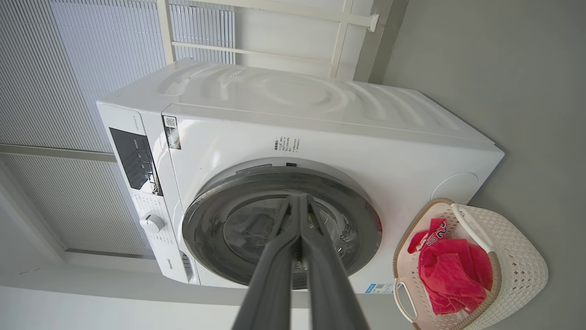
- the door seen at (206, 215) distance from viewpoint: 50 centimeters.
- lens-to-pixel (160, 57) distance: 118 centimeters.
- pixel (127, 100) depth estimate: 43 centimeters.
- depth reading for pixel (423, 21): 80 centimeters.
